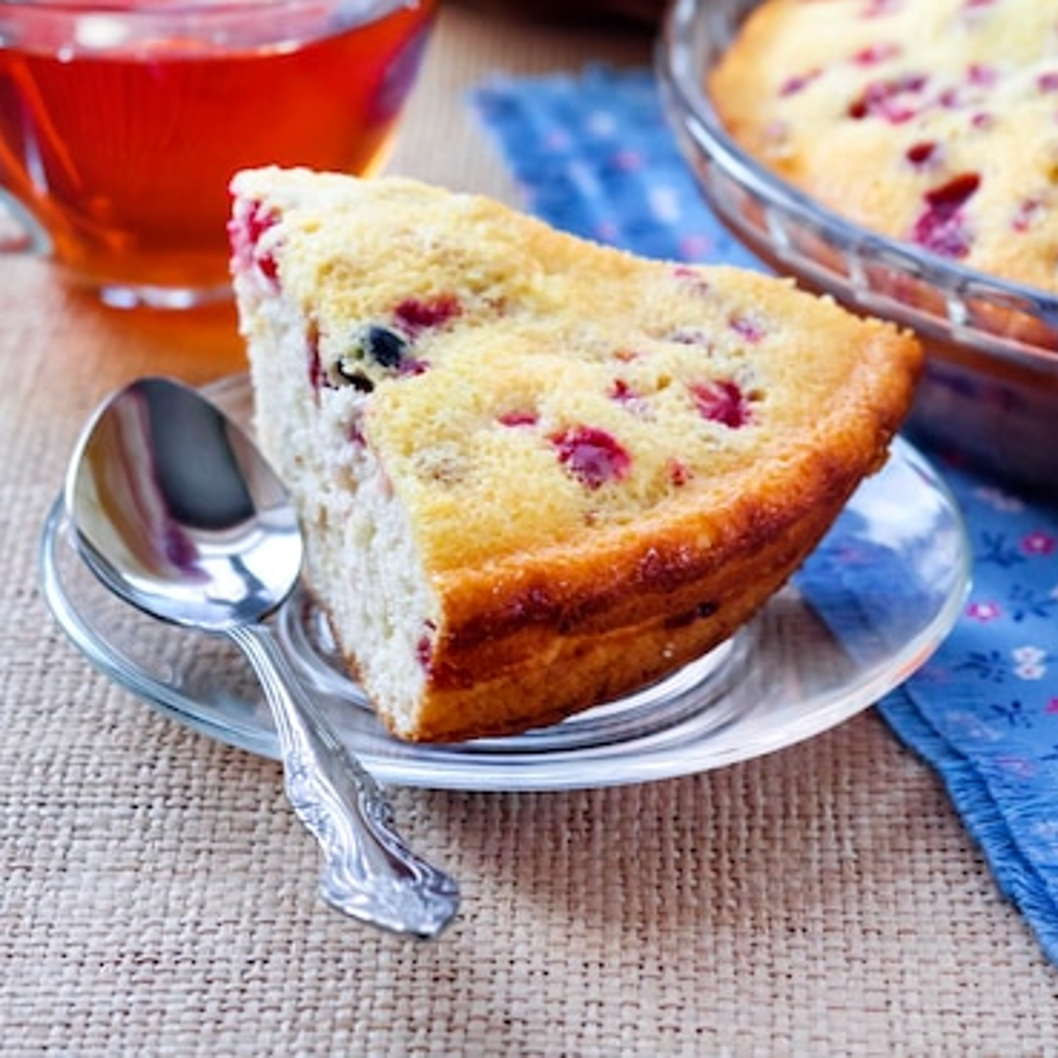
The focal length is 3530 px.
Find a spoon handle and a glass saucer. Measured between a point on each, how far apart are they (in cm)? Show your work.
Spoon handle: at (345, 809), depth ~ 49.6 cm
Glass saucer: at (609, 744), depth ~ 52.6 cm
Offset across the image ~ 3.8 cm
Depth offset = 52.6 - 49.6 = 3.0 cm
Straight-line distance = sqrt(offset across the image**2 + depth offset**2) = sqrt(3.8**2 + 3.0**2) = 4.8 cm
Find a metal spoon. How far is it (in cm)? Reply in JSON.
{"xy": [233, 580], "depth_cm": 55.4}
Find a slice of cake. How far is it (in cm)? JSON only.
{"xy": [537, 440], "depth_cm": 52.7}
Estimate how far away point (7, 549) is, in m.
0.594
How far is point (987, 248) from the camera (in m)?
0.601
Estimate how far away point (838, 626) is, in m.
0.551
